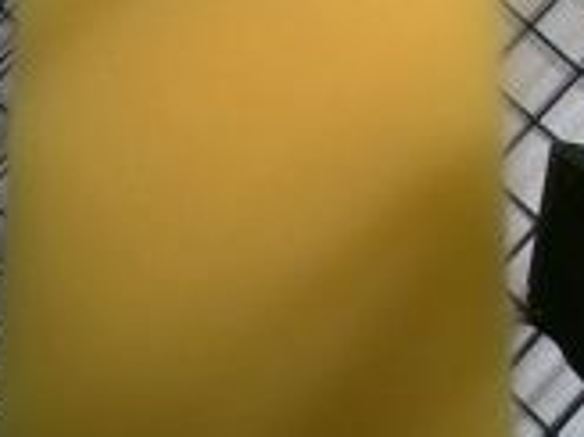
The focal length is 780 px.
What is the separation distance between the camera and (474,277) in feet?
0.343

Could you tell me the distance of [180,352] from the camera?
0.102m

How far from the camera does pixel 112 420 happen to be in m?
0.100

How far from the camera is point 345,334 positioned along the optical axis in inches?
4.12

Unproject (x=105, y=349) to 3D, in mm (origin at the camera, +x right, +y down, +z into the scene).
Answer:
(-24, 17, 101)

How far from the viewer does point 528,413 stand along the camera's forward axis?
0.146 meters

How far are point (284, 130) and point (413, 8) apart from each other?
0.025 m

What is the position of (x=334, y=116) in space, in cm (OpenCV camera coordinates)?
(0.6, -1.4, 10.7)

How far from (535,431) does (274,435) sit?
0.207 ft

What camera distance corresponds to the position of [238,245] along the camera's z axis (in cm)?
10.4

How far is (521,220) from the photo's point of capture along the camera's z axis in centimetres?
14.7

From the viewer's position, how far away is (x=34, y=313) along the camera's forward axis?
0.095 m

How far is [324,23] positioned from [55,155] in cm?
4.1

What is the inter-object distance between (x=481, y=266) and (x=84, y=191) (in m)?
0.052

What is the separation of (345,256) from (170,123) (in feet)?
0.096

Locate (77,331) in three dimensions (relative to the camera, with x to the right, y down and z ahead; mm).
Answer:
(-28, 15, 100)

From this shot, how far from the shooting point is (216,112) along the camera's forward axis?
0.105 m
